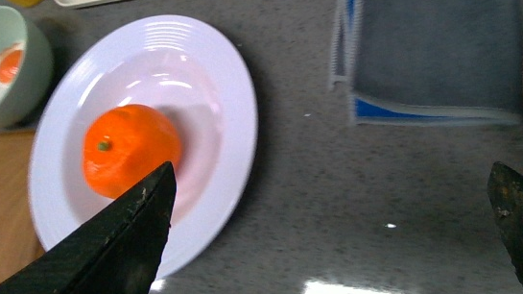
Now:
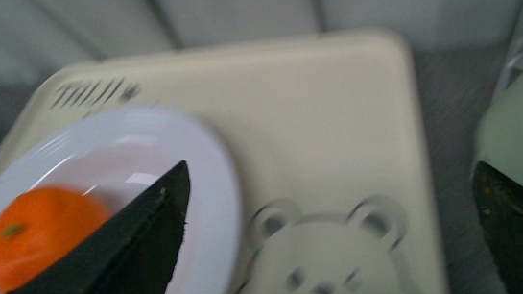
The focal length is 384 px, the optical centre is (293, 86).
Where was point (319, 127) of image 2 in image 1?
out of view
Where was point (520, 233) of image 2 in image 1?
on the gripper
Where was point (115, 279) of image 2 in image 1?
on the gripper
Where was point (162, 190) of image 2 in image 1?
on the gripper
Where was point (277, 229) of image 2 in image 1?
out of view
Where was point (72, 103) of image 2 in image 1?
out of view
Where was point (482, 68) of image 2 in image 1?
out of view
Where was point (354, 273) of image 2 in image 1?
out of view
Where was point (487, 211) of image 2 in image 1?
on the gripper
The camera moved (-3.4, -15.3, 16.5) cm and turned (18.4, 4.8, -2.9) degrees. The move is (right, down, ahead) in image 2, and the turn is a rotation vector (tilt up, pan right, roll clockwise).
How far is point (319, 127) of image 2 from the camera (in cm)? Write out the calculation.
Same point in image 1: out of view, so can't triangulate
Depth by eye ≈ 29.9 cm
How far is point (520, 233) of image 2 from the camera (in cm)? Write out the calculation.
Same point in image 1: it moves with the camera, so can't triangulate
Depth by eye ≈ 8.1 cm
